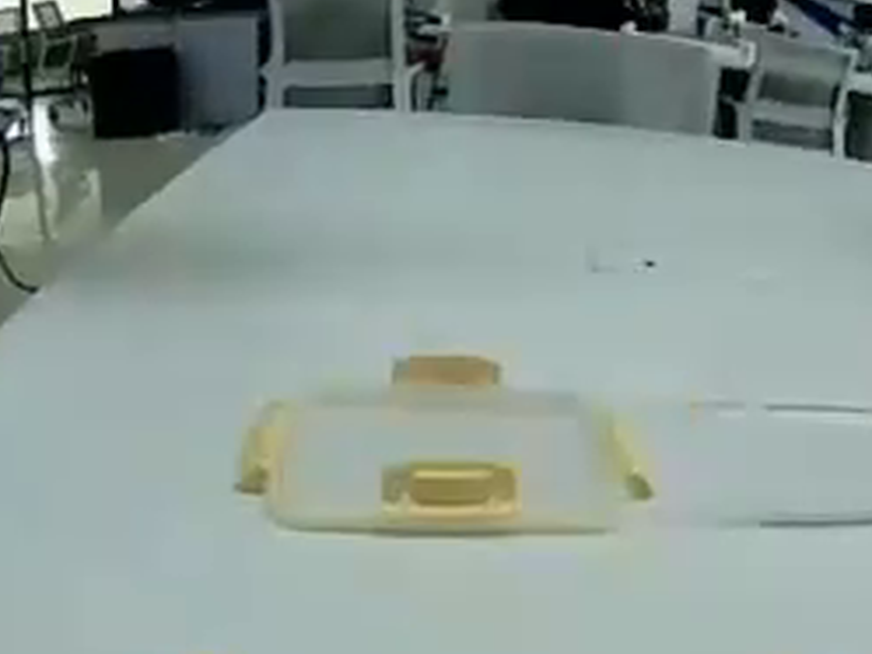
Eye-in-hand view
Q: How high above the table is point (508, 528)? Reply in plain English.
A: It's 0.0 inches up.
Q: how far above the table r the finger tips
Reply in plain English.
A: The tips are 5.2 inches up.
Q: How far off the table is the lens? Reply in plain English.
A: The camera is at 9.3 inches.
